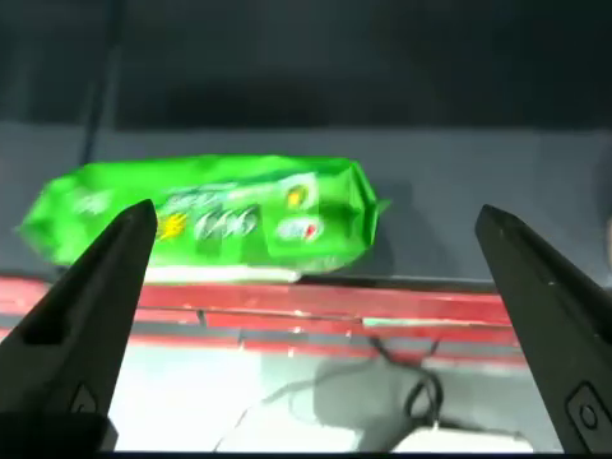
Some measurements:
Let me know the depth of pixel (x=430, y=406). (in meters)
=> approximately 1.143 m
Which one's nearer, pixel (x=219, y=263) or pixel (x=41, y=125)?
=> pixel (x=219, y=263)
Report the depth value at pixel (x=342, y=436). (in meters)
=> approximately 1.174 m
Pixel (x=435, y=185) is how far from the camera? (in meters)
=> approximately 0.356 m
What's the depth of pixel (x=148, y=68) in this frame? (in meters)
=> approximately 0.398 m
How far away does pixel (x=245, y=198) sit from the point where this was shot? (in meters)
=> approximately 0.254 m
